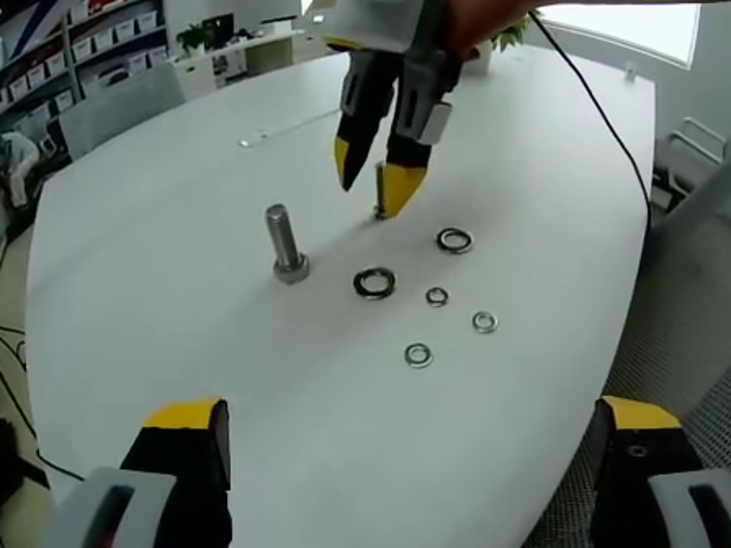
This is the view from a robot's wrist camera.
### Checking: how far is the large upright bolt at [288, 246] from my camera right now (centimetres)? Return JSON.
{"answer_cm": 27.5}

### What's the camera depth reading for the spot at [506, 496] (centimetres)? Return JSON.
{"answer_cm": 15.5}

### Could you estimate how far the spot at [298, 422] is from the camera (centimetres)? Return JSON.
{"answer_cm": 20.2}

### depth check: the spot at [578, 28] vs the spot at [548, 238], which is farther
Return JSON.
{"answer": "spot at [578, 28]"}

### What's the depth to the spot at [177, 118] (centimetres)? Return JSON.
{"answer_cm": 74.6}

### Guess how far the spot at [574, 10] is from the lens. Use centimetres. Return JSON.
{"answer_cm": 161.6}

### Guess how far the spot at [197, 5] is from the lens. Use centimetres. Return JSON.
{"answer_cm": 285.1}

